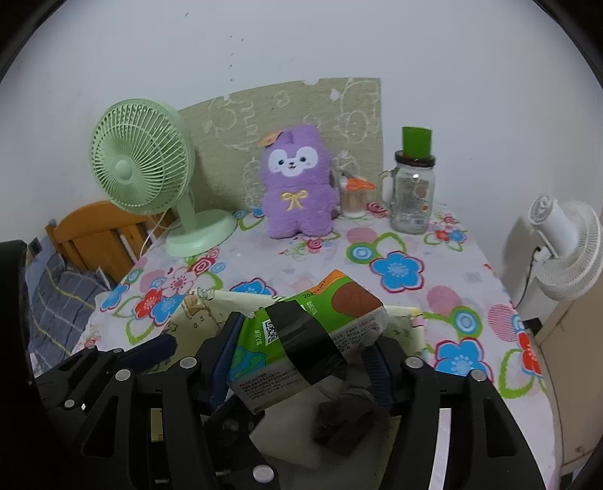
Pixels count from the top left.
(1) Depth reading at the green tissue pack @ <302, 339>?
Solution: 84 mm
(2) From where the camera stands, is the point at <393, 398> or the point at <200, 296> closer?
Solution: the point at <393, 398>
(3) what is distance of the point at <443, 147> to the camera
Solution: 393 mm
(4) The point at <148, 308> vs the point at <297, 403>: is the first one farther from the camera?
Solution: yes
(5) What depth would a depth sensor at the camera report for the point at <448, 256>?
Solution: 320 mm
